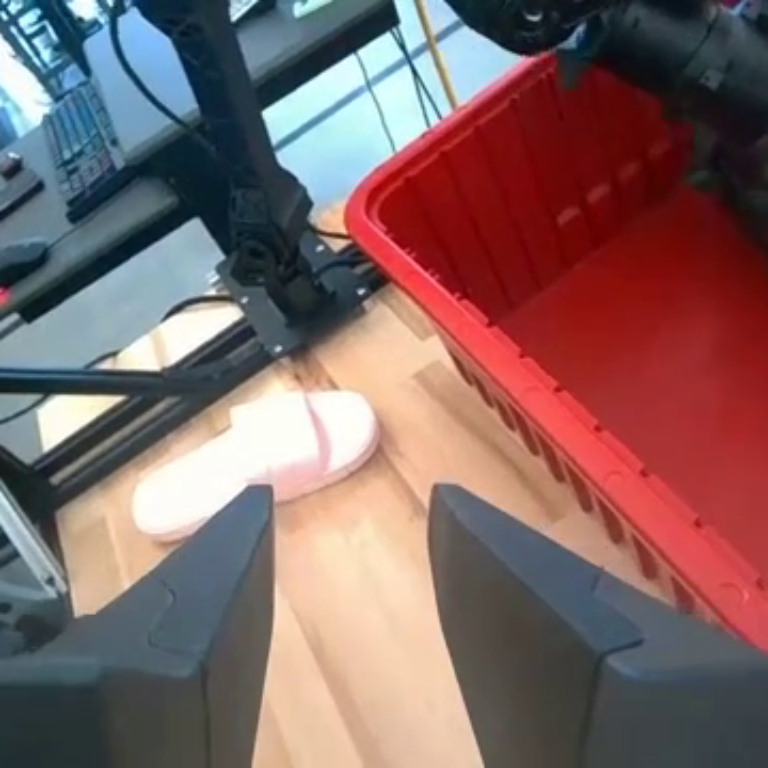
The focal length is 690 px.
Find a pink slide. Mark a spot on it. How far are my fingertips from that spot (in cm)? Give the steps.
Where the fingertips would meet: pixel (362, 506), depth ≈ 10.9 cm
Pink slide: pixel (297, 440), depth ≈ 60.6 cm
Forward = object depth - fingertip depth = 60.6 - 10.9 = 49.7 cm
Right of the fingertips ≈ -0.8 cm
Down from the fingertips ≈ 2.7 cm
Total distance = √(forward² + right² + down²) = √(49.7² + (-0.8)² + 2.7²) = 49.8 cm
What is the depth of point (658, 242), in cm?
61.4
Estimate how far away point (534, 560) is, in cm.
7.8
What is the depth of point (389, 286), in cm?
75.3
